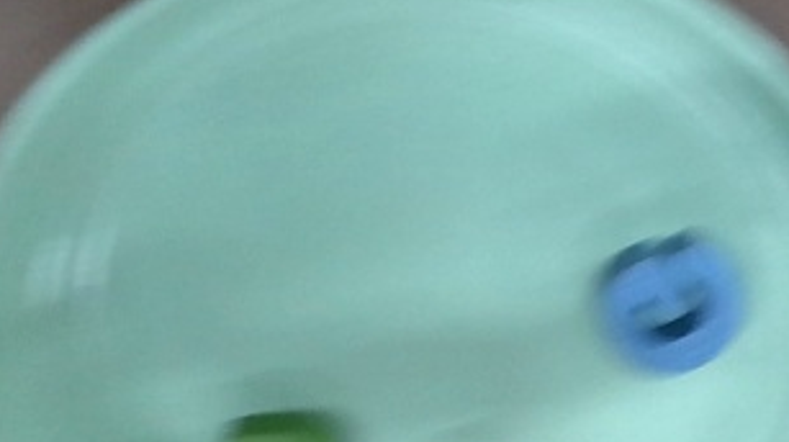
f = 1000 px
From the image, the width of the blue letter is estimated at 3.1 centimeters.
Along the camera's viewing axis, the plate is 21.2 centimeters out.
